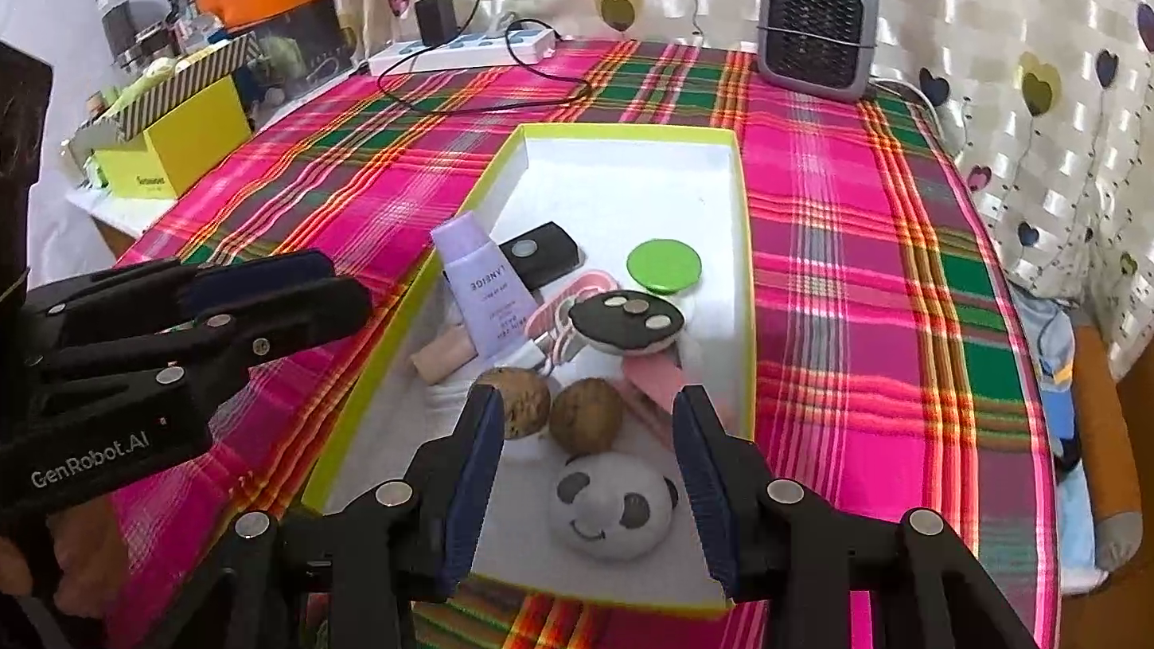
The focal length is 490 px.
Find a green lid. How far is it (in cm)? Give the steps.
Position in the image: (668, 264)
Edge pixels: (626, 267), (701, 267)
Apparent size = 701 − 626 = 75 px
Physical size ≈ 3.3 cm
Distance = focal length × physical size / apparent size = 490 × 3.3 / 75 = 21.6 cm
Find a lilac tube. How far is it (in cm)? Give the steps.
Position in the image: (486, 300)
Edge pixels: (453, 299), (514, 271)
Apparent size = √((514 − 453)² + (299 − 271)²) = 67 px
Physical size ≈ 2.9 cm
Distance = focal length × physical size / apparent size = 490 × 2.9 / 67 = 21.2 cm
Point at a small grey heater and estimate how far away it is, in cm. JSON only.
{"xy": [819, 25], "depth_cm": 37.8}
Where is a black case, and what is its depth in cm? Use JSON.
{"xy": [540, 250], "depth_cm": 24.2}
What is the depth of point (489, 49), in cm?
53.8
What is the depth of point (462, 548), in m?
0.075
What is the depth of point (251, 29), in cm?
51.1
